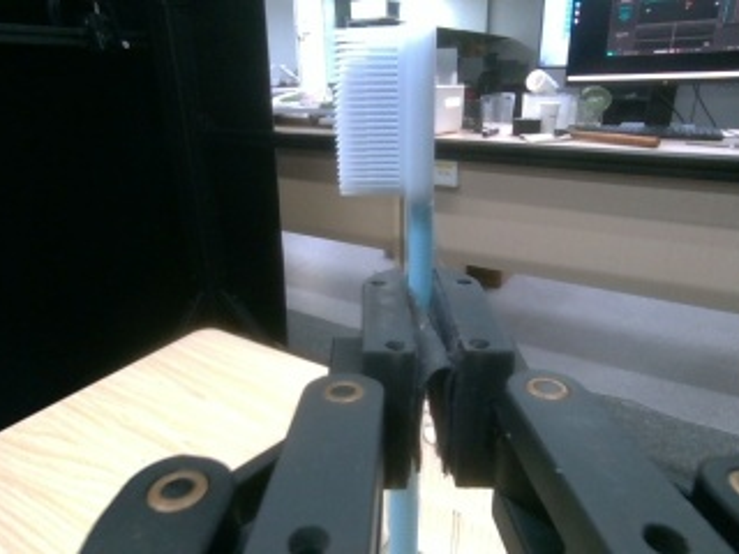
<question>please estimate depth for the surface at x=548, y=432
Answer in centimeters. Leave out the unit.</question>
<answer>6</answer>
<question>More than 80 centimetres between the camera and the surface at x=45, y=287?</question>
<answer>Yep.</answer>
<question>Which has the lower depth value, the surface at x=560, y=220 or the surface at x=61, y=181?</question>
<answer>surface at x=61, y=181</answer>
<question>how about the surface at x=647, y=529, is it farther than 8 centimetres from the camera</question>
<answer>Nope.</answer>
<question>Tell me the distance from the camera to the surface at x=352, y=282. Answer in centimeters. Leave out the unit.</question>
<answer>253</answer>
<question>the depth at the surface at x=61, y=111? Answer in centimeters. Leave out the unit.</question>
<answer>119</answer>
